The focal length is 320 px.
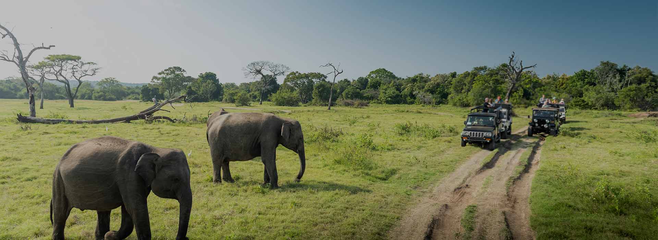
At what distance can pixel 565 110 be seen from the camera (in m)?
30.6

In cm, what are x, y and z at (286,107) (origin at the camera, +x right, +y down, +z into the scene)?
(-750, -222, 5622)

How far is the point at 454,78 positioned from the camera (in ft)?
235

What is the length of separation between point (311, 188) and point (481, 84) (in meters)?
52.8

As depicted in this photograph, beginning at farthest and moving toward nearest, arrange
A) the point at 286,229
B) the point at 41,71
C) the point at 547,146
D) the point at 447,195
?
the point at 41,71
the point at 547,146
the point at 447,195
the point at 286,229

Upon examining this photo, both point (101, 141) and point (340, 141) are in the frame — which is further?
point (340, 141)

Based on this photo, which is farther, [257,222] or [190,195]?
[257,222]

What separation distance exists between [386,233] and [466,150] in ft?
38.7

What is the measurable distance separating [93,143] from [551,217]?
10.4 m

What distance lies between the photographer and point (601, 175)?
39.9 ft

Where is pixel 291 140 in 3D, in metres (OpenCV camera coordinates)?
(-1.23, 0.66, 10.28)

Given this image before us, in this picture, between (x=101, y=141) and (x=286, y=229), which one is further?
(x=286, y=229)

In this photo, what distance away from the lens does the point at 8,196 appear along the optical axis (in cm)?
852

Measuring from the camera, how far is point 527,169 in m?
13.7

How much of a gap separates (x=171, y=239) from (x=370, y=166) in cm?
816

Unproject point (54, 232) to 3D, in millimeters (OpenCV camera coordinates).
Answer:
(-5100, 2084, 5895)

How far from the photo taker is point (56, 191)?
5.61 metres

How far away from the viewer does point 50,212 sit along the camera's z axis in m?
6.51

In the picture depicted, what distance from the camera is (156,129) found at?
21.4 m

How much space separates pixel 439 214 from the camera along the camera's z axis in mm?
8555

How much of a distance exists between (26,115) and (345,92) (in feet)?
170

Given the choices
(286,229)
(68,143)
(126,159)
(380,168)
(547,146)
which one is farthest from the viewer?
(547,146)

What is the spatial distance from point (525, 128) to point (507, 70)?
18887mm
